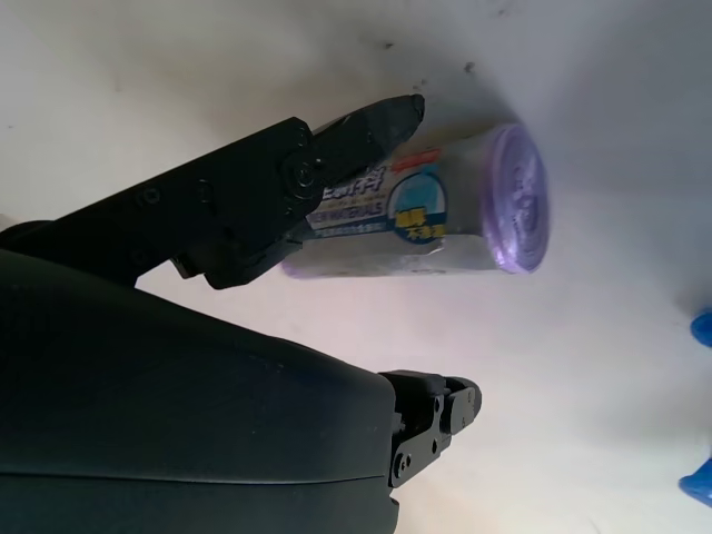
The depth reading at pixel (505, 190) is 142mm.
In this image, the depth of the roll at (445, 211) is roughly 147mm.
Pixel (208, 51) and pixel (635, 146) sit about 178mm from each other.
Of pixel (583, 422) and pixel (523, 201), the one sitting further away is pixel (583, 422).
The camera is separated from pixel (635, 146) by 143mm.
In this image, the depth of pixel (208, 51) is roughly 196mm.
